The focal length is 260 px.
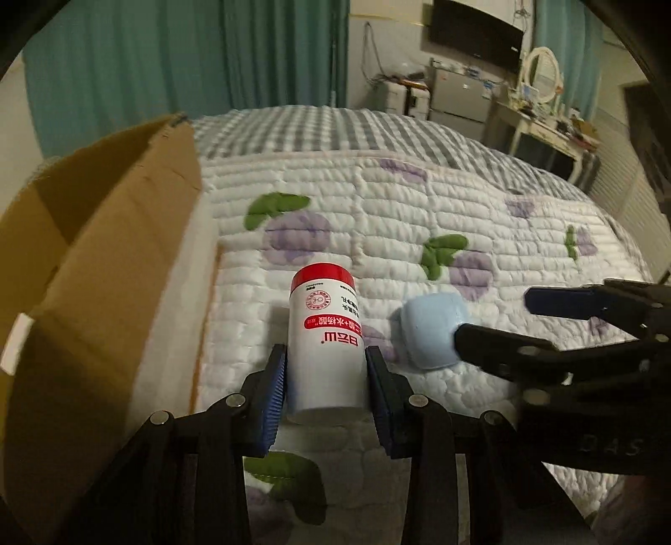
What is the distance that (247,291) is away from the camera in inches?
6.37

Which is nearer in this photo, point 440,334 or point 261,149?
point 440,334

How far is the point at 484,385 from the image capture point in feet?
0.420

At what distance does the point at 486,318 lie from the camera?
168 mm

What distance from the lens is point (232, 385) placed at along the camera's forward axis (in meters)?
0.126

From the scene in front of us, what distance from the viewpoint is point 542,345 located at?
66 millimetres

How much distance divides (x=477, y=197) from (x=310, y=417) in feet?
0.703

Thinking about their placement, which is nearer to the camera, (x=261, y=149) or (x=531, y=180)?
(x=261, y=149)

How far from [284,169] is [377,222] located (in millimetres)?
87

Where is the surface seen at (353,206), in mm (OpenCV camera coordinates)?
(20, -57, 177)

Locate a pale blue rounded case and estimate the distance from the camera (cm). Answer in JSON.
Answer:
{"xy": [432, 331], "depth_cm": 14.2}

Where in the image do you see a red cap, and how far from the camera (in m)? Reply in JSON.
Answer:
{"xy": [322, 274], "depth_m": 0.122}

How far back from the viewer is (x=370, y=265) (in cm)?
17.2

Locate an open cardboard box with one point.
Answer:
(105, 252)

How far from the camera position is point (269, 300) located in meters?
0.159

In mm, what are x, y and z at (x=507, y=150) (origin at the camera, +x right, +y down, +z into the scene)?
(1271, -956, 1275)

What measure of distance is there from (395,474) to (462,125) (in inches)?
70.18

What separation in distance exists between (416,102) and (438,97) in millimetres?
155

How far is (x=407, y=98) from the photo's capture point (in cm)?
113.6

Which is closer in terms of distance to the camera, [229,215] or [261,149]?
[229,215]
